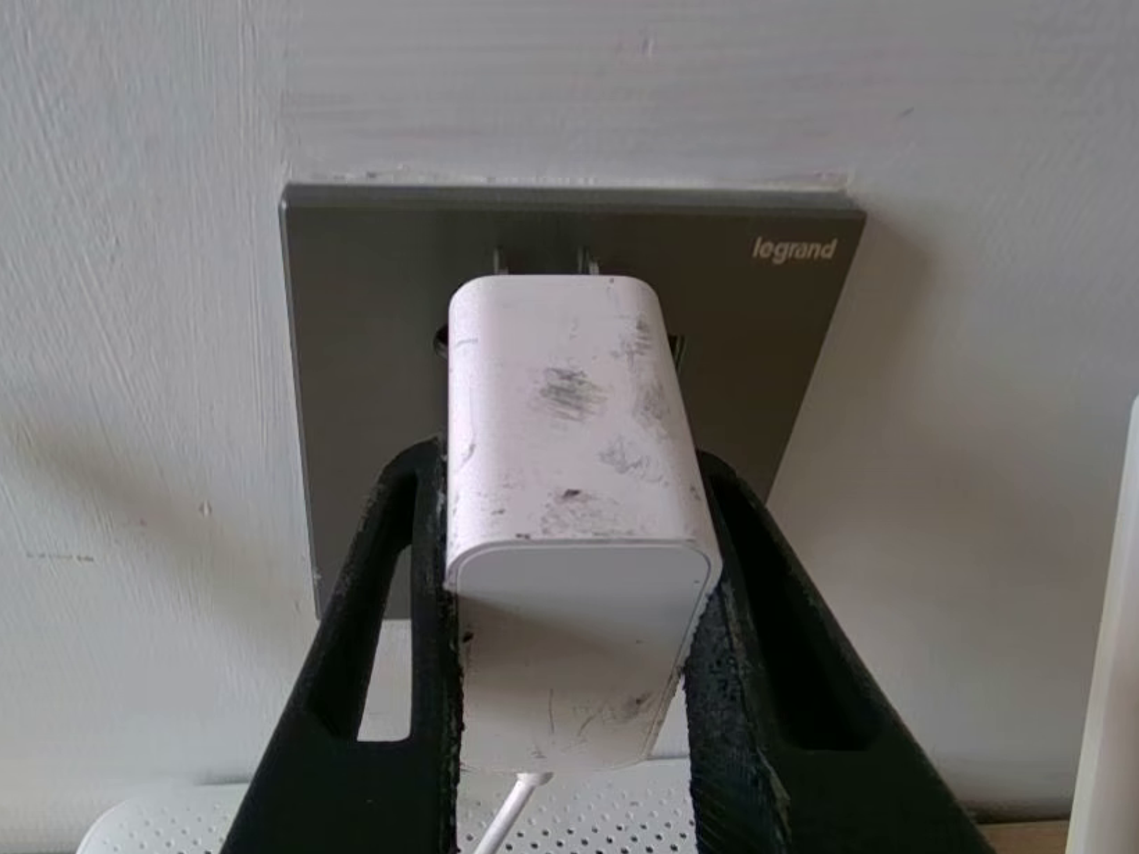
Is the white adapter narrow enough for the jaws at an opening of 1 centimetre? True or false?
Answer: false
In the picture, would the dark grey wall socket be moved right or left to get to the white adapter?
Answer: left
